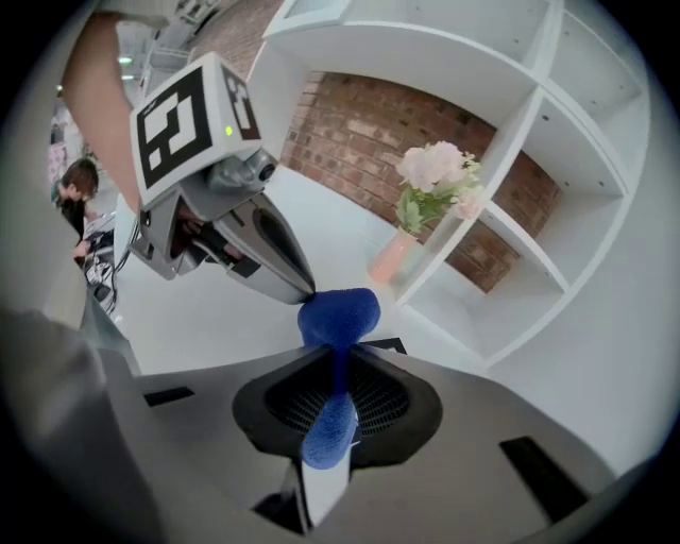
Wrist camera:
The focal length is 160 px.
**Which lies at a shorter distance from the camera: the spot at pixel [318, 149] or the spot at pixel [252, 182]?**
The spot at pixel [252, 182].

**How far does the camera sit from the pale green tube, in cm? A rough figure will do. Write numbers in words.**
Not in the image.

**Where in the image can you see the cloth?**
[339, 317]

**Estimate the camera's range to the spot at pixel [248, 342]. (in cm) A rough figure will do. Write numbers in words.**
Sixteen centimetres.

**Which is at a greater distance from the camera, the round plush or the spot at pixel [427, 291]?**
Not found.

